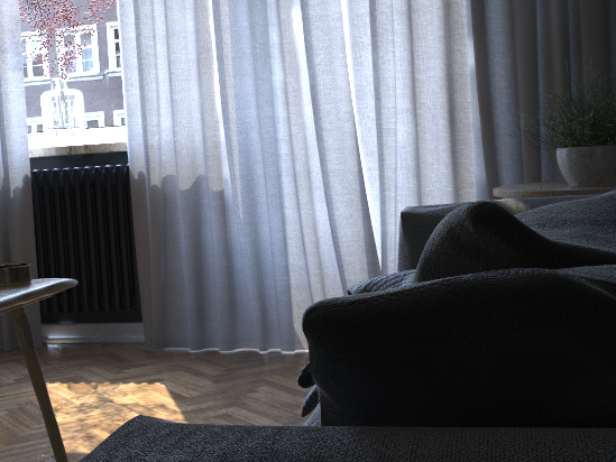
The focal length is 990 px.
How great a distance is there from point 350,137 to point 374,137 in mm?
87

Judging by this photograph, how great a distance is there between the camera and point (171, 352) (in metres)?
3.85

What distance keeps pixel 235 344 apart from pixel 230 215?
0.50 meters

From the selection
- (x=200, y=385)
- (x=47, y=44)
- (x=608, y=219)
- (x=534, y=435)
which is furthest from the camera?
(x=47, y=44)

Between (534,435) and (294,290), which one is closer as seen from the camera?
(534,435)

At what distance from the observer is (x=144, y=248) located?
154 inches

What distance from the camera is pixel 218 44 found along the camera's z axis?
146 inches

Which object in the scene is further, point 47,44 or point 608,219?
point 47,44

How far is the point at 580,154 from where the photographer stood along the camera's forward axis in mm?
2745

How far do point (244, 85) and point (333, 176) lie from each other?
0.49 m

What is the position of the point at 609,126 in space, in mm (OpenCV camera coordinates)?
(795, -279, 2740)

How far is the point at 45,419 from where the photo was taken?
182cm

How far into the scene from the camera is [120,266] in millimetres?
3999

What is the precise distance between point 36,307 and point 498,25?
2116 millimetres

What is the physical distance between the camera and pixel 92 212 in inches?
156

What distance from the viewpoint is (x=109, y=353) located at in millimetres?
3886

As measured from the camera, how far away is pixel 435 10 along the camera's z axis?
3.62 meters

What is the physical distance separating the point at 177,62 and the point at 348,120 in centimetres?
69

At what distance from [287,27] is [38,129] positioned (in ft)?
4.49

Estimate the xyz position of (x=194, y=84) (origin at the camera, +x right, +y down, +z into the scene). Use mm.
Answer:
(-436, -564, 3807)

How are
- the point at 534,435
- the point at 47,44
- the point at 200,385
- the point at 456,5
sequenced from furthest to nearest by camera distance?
the point at 47,44 → the point at 456,5 → the point at 200,385 → the point at 534,435

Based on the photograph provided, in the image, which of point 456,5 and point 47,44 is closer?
point 456,5

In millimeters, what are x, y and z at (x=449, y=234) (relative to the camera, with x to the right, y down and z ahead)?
(119, 3, 862)
